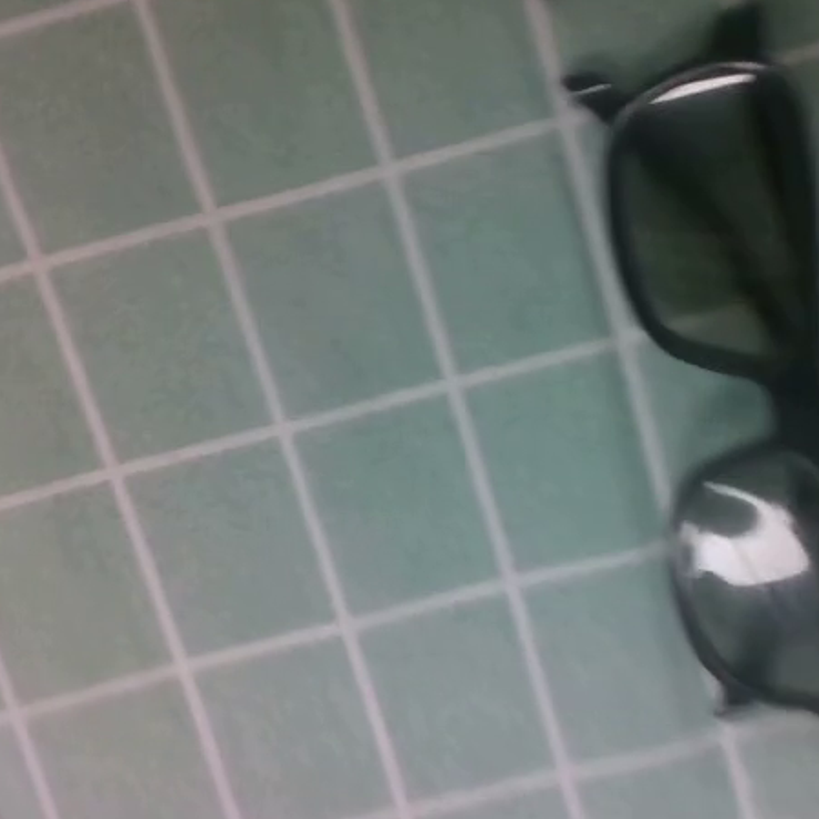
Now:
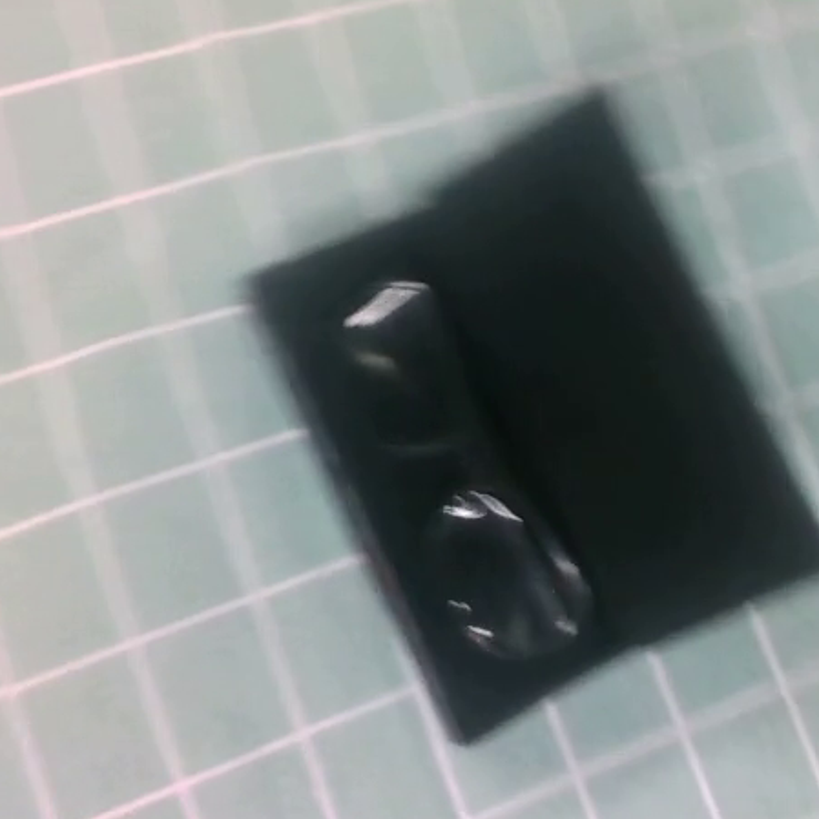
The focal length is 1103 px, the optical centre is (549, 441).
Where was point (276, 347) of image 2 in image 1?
out of view
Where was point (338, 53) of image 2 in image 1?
out of view
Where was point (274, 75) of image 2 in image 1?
out of view
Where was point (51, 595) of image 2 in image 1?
out of view
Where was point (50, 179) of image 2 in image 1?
out of view
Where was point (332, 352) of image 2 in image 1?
out of view
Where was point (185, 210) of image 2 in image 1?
out of view
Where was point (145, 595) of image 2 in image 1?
out of view
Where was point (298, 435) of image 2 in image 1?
out of view
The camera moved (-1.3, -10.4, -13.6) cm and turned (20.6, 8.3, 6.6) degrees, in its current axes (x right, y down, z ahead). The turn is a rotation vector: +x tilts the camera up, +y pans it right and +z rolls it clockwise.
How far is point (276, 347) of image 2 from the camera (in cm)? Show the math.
In image 1: out of view, so can't triangulate
Estimated depth ≈ 38.5 cm
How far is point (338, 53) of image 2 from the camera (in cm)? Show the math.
In image 1: out of view, so can't triangulate
Estimated depth ≈ 42.1 cm
